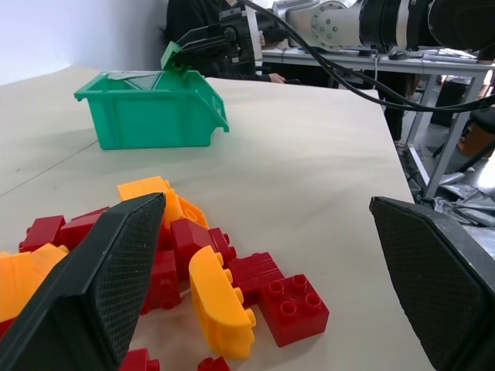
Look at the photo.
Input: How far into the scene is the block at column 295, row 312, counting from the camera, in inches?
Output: Roughly 6.5in.
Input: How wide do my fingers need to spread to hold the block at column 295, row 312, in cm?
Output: That'd be about 3.4cm.
